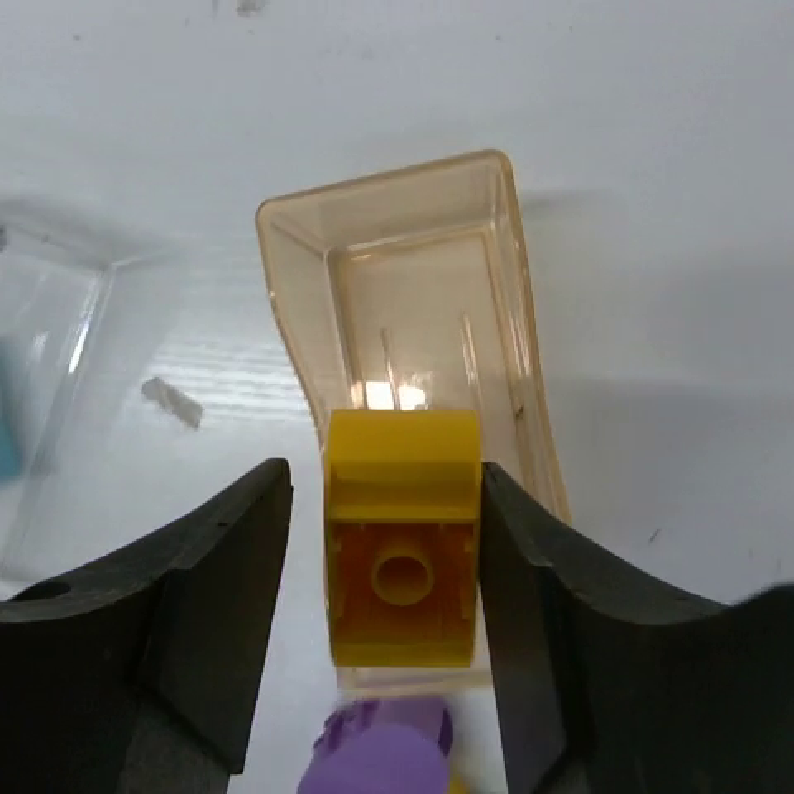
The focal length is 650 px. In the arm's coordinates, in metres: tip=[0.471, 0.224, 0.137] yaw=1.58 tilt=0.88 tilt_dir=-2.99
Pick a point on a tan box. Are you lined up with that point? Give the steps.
Tan box: at (424, 282)
Spot straight below the gripper: (379, 475)
Error right in the picture ≈ -0.007 m, ignoring height (the point only appears right of the landing spot because of the viewpoint)
Error up in the picture ≈ 0.063 m
Picture right, in the arm's axes = (cos(yaw), sin(yaw)) = (cos(1.58), sin(1.58)) = (-0.009, 1.000)
Picture up, in the arm's axes = (-sin(yaw), cos(yaw)) = (-1.000, -0.009)
Move = error right × picture right + error up × picture up = -0.007 × (-0.009, 1.000) + 0.063 × (-1.000, -0.009) = (-0.063, -0.008) m
New position = tip + move = (0.471, 0.224) + (-0.063, -0.008) = (0.408, 0.216) m
Distance to move = √((-0.063)² + (-0.008)²) = 0.064 m
Lined up (within 0.02 m)? 0.064 ≥ 0.02, so no
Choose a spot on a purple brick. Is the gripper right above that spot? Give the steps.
Purple brick: at (377, 745)
Spot straight below the gripper: (379, 475)
Error right in the picture ≈ -0.019 m
Error up in the picture ≈ -0.111 m
Picture right, in the arm's axes = (cos(yaw), sin(yaw)) = (cos(1.58), sin(1.58)) = (-0.009, 1.000)
Picture up, in the arm's axes = (-sin(yaw), cos(yaw)) = (-1.000, -0.009)
Move = error right × picture right + error up × picture up = -0.019 × (-0.009, 1.000) + (-0.111) × (-1.000, -0.009) = (0.111, -0.018) m
New position = tip + move = (0.471, 0.224) + (0.111, -0.018) = (0.582, 0.206) m
Distance to move = √(0.111² + (-0.018)²) = 0.112 m
Lined up (within 0.02 m)? 0.112 ≥ 0.02, so no
